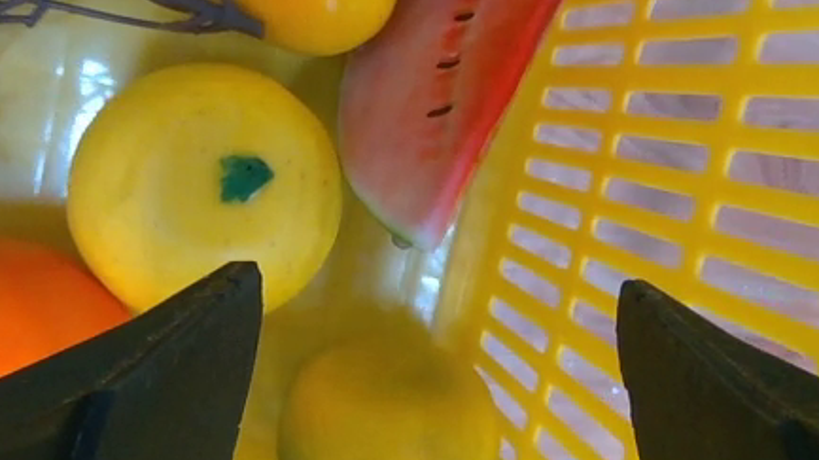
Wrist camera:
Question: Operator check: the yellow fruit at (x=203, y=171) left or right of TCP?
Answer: For the yellow fruit at (x=203, y=171), it's left.

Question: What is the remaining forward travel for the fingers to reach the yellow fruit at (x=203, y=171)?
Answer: Approx. 49 mm.

